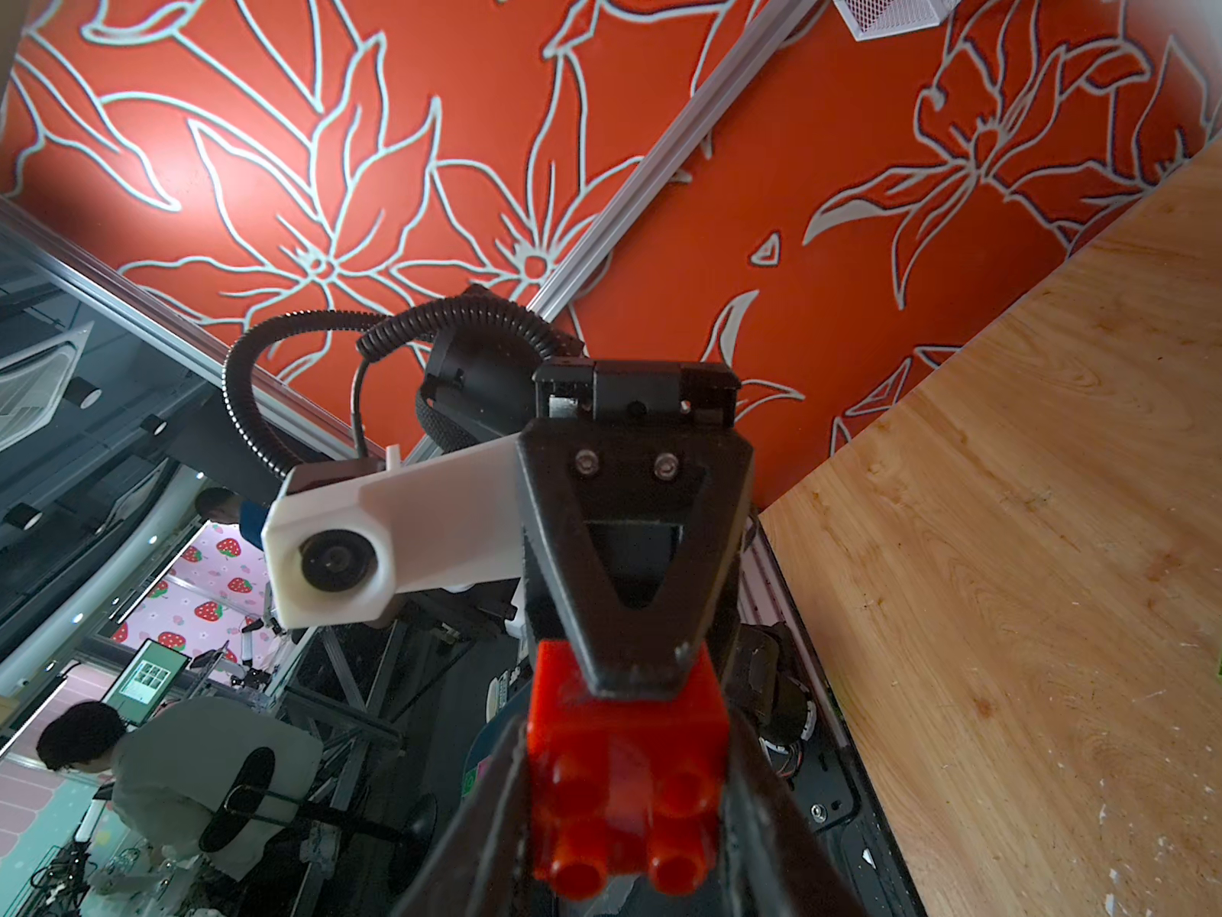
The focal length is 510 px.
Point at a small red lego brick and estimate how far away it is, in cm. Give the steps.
Pixel: (628, 762)
Edge pixels: (530, 768), (725, 779)
Size in pixels = √((725 - 530)² + (779 - 768)²) = 195 px
Actual size ≈ 3.1 cm
Depth = focal length × actual size / size in pixels = 510 × 3.1 / 195 = 8.1 cm
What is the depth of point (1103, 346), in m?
0.526
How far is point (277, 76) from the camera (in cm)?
50.3
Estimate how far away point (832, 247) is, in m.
0.641
